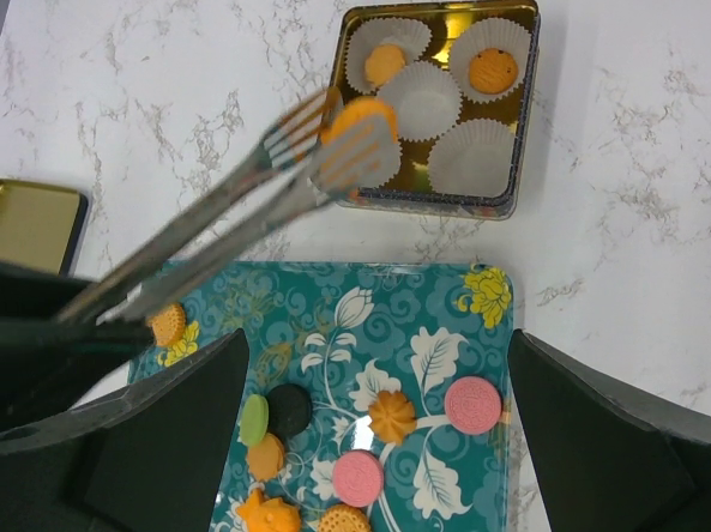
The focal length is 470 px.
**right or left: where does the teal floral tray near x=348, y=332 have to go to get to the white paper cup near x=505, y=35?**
right

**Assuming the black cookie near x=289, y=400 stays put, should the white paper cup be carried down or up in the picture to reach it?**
down

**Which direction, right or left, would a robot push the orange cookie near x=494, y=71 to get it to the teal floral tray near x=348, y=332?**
left

